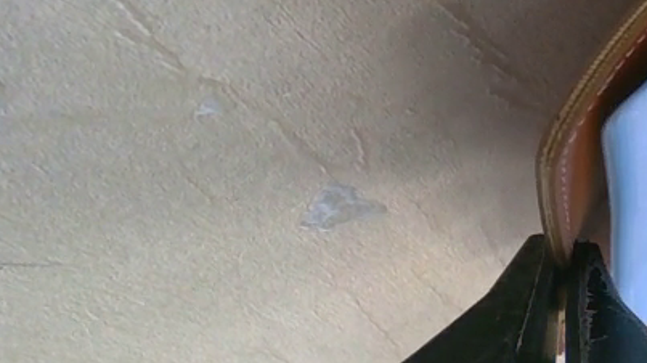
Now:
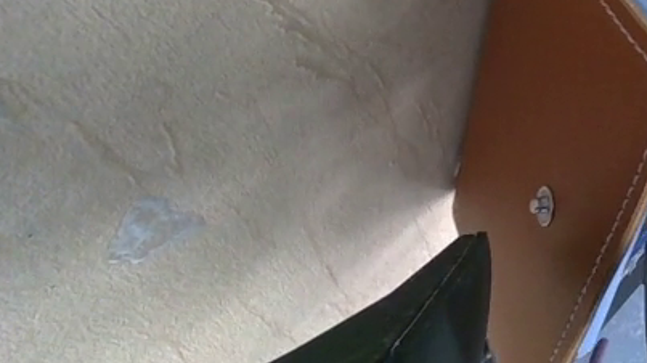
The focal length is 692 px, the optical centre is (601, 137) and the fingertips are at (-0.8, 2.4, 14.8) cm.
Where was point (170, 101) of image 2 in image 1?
[362, 112]
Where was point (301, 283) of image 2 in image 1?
[473, 269]
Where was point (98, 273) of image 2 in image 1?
[291, 234]
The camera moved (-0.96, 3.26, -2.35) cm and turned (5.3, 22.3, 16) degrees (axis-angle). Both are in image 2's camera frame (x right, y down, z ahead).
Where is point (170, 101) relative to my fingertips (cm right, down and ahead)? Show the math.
Same point in image 1: (362, 112)
Lens distortion: small
Without the rotation = (362, 112) rotated by (-5.3, -22.3, -16) degrees = (6, 307)
Parallax in y = 307 - 101 = 206 px
Pixels from centre = 307 - 137 = 170 px
Depth = (focal length × move down - pixels from centre × move ahead) / parallax = (692 × 3.26 - 170 × (-2.35)) / 206 = (2255.92 - (-399.5)) / 206 = 2655.42 / 206 = 12.9 cm
Right of the camera = (x - centre x) × depth / focal length = (170 - 601) × 12.9 / 692 = -8.0 cm
Down from the camera = (y - centre y) × depth / focal length = (101 - 137) × 12.9 / 692 = -0.7 cm
Offset = (right, down, depth) - fingertips = (-8.0, -0.7, 12.9) - (-0.8, 2.4, 14.8) = (-7.2, -3.1, -1.9) cm
Between the fingers? no
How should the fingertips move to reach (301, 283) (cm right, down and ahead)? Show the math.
Same point in image 1: (473, 269)
Lens distortion: small
Without the rotation = (473, 269) rotated by (-5.3, -22.3, -16) degrees = (215, 442)
Parallax in y = 442 - 283 = 159 px
Pixels from centre = 442 - 137 = 305 px
Depth = (focal length × move down - pixels from centre × move ahead) / parallax = (692 × 3.26 - 305 × (-2.35)) / 159 = (2255.92 - (-716.75)) / 159 = 2972.67 / 159 = 18.7 cm
Right of the camera = (x - centre x) × depth / focal length = (301 - 601) × 18.7 / 692 = -8.1 cm
Down from the camera = (y - centre y) × depth / focal length = (283 - 137) × 18.7 / 692 = 3.9 cm
Offset = (right, down, depth) - fingertips = (-8.1, 3.9, 18.7) - (-0.8, 2.4, 14.8) = (-7.3, 1.5, 3.9) cm
Between the fingers? no
